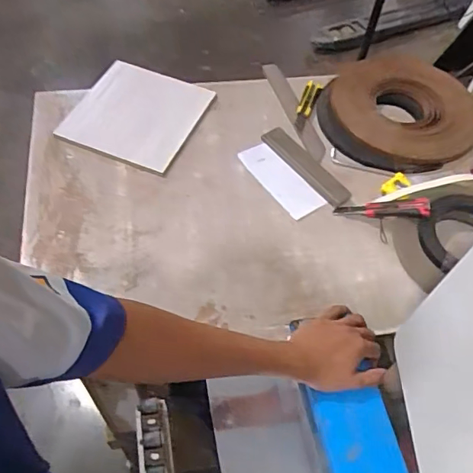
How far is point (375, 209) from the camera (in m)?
0.973
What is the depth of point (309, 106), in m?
1.153
